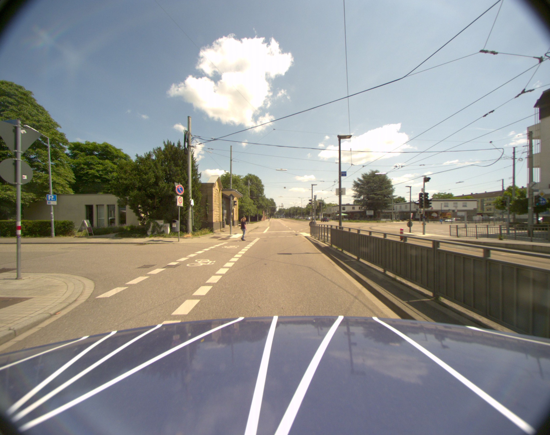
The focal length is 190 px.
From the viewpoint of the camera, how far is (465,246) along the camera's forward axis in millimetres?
8401

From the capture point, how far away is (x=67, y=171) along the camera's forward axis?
68.6 feet

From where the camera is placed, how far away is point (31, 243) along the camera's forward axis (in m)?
11.3

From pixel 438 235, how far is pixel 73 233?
24.5 metres

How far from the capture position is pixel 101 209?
60.0 ft

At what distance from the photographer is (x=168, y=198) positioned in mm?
14505

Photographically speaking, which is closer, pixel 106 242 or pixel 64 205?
pixel 106 242

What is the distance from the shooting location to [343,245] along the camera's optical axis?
7.38 metres

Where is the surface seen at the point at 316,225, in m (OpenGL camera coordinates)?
(2.64, -0.39, -12.68)

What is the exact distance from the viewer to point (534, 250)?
7.52m

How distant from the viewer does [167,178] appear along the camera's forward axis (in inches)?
567

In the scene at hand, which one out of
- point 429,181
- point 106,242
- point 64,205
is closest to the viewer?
point 106,242

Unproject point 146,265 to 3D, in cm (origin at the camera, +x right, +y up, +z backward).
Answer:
(-429, -152, -638)

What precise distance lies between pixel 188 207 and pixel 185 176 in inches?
87.7

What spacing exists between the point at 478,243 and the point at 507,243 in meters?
1.06

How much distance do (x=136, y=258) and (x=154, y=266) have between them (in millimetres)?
1957

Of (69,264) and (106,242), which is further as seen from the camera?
(106,242)

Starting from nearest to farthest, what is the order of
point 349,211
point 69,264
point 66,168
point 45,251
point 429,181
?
point 69,264, point 45,251, point 429,181, point 66,168, point 349,211

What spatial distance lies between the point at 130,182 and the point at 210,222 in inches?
250

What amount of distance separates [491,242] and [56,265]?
60.2 ft

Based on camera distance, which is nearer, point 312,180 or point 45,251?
point 45,251

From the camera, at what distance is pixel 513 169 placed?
29.7m

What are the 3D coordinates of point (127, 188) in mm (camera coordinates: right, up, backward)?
(-9816, 2083, -12774)
